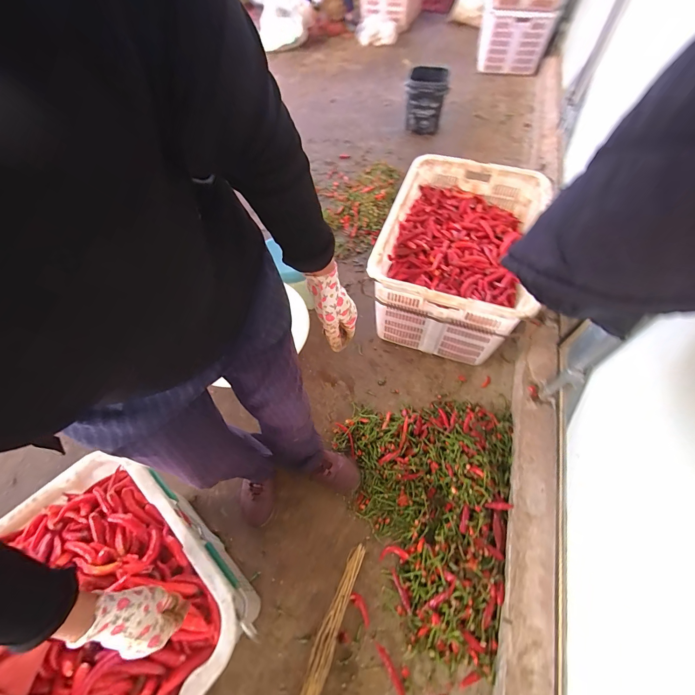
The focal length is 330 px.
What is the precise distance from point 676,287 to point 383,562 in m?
0.883

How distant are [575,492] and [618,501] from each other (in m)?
0.086

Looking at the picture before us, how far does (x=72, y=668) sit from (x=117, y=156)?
701 mm

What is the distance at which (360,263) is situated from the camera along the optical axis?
148.1 centimetres

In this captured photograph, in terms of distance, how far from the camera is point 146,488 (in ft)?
2.200

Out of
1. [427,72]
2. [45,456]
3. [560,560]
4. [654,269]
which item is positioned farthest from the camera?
[427,72]

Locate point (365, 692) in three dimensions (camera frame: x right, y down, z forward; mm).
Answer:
(41, 780, 755)

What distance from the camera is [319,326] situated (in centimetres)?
127.2

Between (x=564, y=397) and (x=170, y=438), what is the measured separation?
37.80 inches

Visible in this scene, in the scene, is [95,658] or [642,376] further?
[642,376]

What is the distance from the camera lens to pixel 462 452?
96.7 centimetres

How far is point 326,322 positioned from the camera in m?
0.486

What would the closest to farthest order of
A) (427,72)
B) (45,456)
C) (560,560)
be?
1. (560,560)
2. (45,456)
3. (427,72)

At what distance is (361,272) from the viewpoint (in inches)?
57.25

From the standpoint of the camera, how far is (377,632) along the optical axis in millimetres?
809

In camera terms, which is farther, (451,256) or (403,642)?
(451,256)

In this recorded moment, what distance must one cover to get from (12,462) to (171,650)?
34.15 inches

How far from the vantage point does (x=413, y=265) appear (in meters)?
1.082

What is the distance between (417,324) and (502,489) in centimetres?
54.0

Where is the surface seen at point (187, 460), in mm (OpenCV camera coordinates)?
(-268, 189, 559)

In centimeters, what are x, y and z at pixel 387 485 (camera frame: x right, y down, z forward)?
(11.6, 40.3, 97.3)

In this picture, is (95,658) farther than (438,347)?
No

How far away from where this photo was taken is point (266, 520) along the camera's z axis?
924 mm
